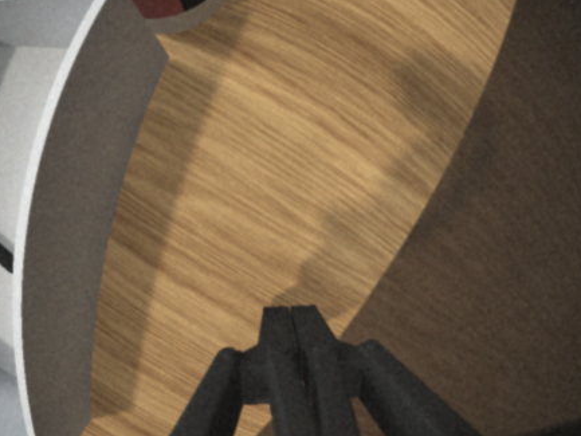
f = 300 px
Work out how far the spot at pixel (297, 138) is from the camera's viewpoint. A rough figure will do. roughly 12 cm
Work out how far the spot at pixel (442, 168) is from the camera's viewpoint. A rough figure will do. roughly 13 cm
Work out how far the spot at pixel (157, 334) is from the camera's viewpoint. A rough figure will do. roughly 12 cm
Work out how far the spot at pixel (332, 251) is from the camera's viewpoint. A rough figure will do. roughly 13 cm
